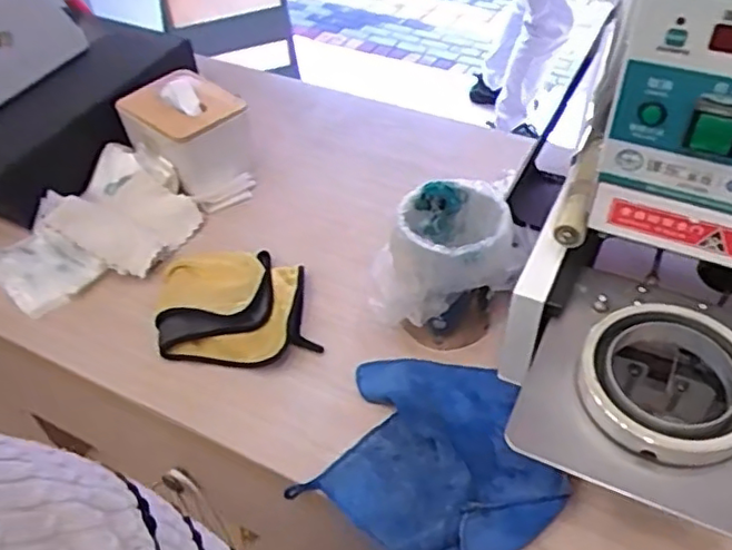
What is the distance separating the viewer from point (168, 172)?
86.9cm

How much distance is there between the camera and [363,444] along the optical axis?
638mm

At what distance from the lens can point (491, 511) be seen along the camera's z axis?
57.4cm

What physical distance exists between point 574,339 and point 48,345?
1.862 feet

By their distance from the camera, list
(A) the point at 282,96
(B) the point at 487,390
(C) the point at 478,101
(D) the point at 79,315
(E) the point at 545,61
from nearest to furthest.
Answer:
(B) the point at 487,390, (D) the point at 79,315, (A) the point at 282,96, (E) the point at 545,61, (C) the point at 478,101

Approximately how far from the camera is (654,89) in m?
0.425

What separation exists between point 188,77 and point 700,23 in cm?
70.0

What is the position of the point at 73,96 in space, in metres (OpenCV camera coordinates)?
(-0.377, -0.230, 0.869)

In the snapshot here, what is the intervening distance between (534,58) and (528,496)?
175.7cm

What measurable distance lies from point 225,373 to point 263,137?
1.222 ft

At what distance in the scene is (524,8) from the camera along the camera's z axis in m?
1.983

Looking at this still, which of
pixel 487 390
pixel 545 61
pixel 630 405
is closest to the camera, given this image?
pixel 630 405

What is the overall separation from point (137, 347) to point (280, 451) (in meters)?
0.201

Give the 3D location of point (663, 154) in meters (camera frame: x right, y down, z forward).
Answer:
(0.203, -0.082, 0.459)

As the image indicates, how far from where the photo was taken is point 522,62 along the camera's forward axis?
2103 mm

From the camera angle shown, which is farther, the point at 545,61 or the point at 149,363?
the point at 545,61

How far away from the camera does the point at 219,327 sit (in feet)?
2.362

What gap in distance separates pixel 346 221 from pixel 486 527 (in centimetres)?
43.0

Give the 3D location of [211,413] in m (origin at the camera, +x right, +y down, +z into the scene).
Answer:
(-0.156, 0.140, 0.681)

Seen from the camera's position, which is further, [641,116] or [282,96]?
[282,96]

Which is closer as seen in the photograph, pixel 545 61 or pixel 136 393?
pixel 136 393

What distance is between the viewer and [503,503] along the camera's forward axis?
22.84 inches

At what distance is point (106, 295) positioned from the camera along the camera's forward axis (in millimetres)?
775
